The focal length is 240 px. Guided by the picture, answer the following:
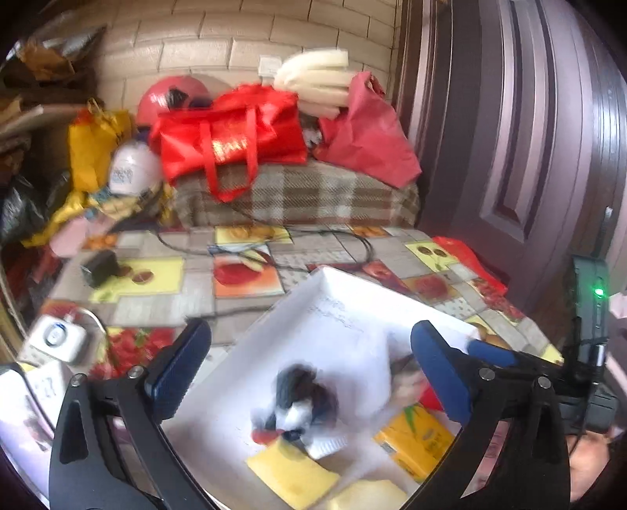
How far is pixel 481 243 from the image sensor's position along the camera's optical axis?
0.683 m

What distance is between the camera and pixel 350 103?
1.771 feet

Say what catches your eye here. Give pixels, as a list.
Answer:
- yellow sponge [292,470]
- dark door [509,137]

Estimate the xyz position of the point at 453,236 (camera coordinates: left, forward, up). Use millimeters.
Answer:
(-545, 798, 80)

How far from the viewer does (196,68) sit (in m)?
0.592

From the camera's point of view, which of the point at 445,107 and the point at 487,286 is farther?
the point at 445,107

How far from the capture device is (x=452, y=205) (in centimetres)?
76.2

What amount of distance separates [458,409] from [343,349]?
0.212 metres

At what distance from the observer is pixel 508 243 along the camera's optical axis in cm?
57.4

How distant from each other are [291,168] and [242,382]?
52.3cm

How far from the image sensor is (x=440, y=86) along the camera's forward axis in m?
0.566

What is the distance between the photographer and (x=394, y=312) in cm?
31.4

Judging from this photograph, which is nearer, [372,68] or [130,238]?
[130,238]

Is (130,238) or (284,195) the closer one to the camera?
(130,238)

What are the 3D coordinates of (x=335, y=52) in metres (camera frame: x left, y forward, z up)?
(-0.070, 0.490, 0.567)

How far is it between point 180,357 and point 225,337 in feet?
0.632

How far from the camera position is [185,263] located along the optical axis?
37.0cm

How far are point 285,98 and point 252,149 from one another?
175mm
